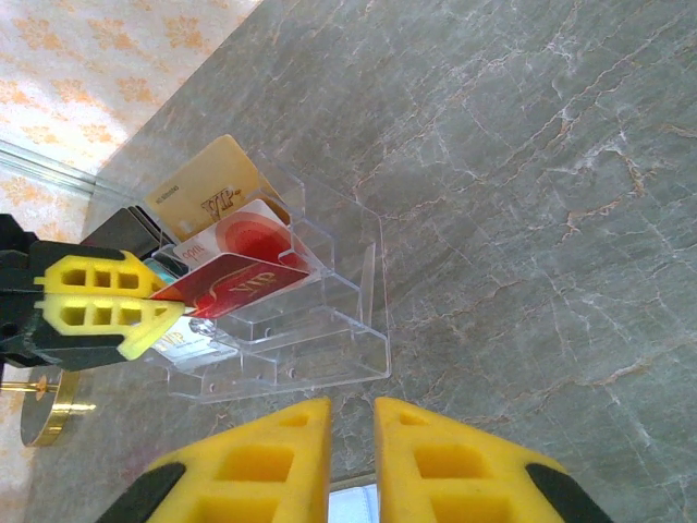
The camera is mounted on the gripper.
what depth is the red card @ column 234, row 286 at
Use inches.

8.7 in.

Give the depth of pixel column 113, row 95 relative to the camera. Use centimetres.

63.8 cm.

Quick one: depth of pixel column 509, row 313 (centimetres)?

20.6 cm.

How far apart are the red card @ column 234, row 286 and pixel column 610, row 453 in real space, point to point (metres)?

0.183 m.

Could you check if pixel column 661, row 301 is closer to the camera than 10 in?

Yes.

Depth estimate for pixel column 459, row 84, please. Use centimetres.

26.6 cm.

